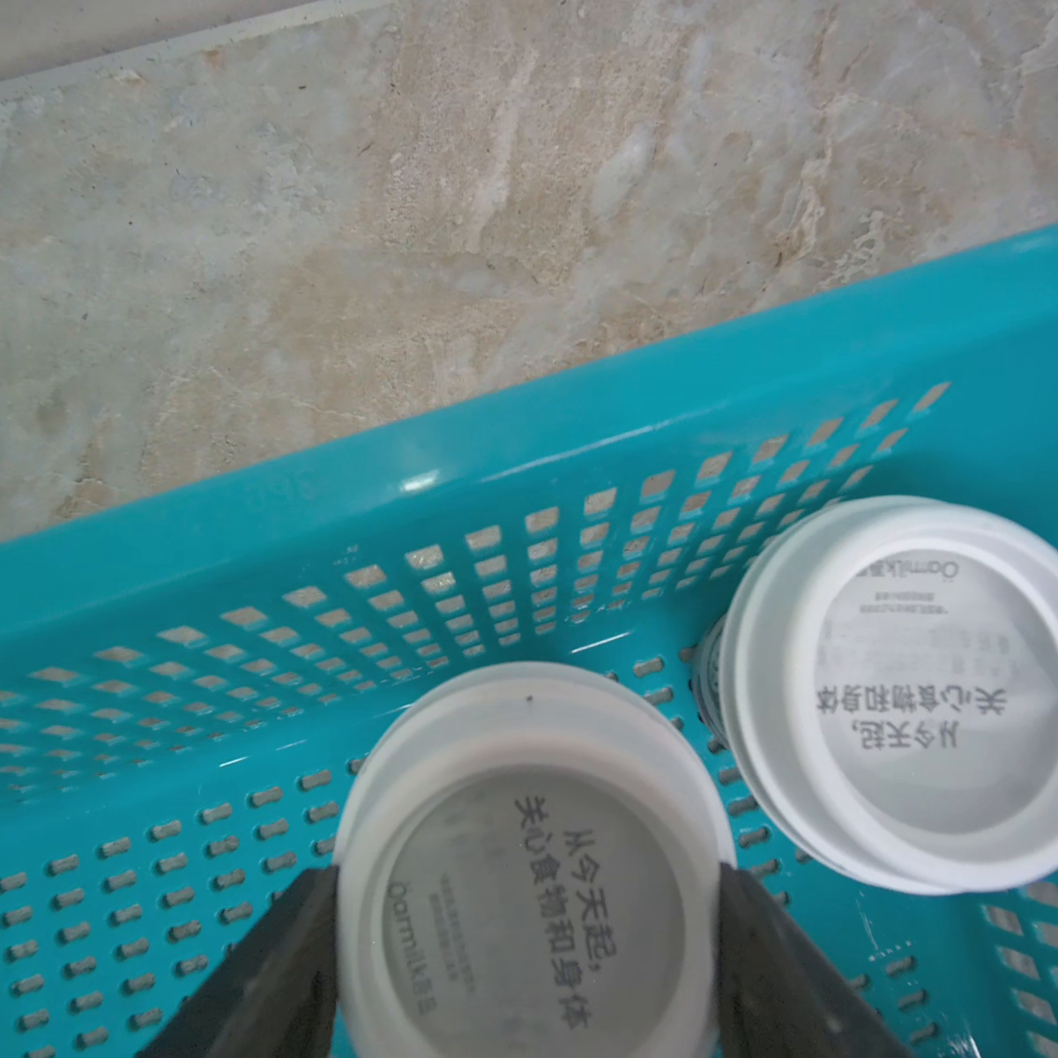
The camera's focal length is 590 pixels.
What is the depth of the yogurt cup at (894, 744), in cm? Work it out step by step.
Physical span ≈ 6.8 cm
Edges: (819, 859), (1033, 534)
Span in the image = √((1033 - 819)² + (859 - 534)²) = 389 px
Depth = focal length × physical span / span in the image = 590 × 6.8 / 389 = 10.3 cm
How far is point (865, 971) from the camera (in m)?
0.17
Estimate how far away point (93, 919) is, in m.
0.17
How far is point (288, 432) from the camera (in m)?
0.19
